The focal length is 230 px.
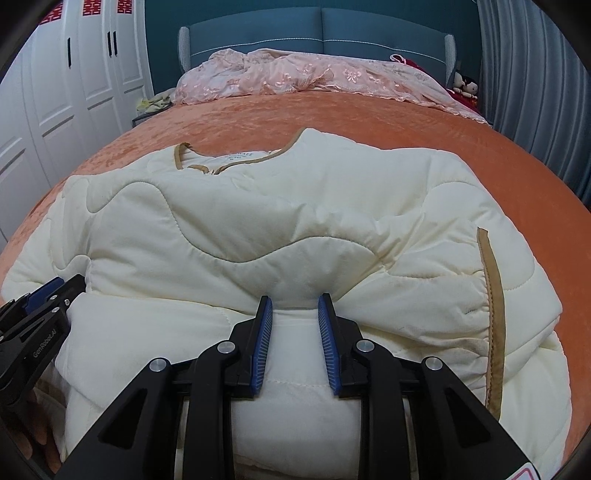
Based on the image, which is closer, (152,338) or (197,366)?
(197,366)

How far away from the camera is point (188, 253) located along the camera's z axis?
4.45 inches

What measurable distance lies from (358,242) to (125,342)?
0.424 ft

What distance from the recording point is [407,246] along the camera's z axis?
10.9cm

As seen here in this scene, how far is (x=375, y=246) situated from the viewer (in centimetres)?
10.9

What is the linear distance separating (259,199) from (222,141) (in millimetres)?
306

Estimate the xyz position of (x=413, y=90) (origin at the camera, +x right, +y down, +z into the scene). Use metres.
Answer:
(0.578, -0.791, 0.836)

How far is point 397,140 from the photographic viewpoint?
0.34 metres

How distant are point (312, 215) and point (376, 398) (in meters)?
0.09

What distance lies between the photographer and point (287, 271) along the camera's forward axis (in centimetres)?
11.3

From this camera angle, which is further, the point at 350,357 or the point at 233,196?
the point at 233,196

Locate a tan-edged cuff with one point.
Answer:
(493, 317)

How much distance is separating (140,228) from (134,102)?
6.380 ft

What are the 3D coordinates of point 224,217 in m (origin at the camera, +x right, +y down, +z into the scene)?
(-0.038, -0.016, 0.113)

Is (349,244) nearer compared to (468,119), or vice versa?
(349,244)

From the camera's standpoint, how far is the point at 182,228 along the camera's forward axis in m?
0.11

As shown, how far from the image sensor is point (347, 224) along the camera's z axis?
112mm

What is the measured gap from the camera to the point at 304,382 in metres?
0.07

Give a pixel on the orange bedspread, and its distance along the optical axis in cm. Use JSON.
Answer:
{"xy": [332, 114], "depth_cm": 46.7}
